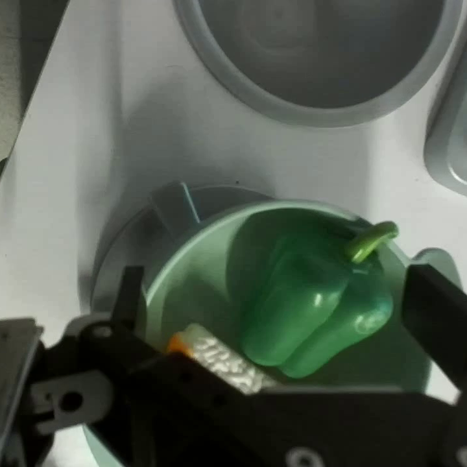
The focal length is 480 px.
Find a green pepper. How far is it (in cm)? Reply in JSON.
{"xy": [318, 309], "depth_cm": 16.2}
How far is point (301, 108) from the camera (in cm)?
24.2
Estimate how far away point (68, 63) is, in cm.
22.5
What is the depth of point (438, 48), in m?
0.253
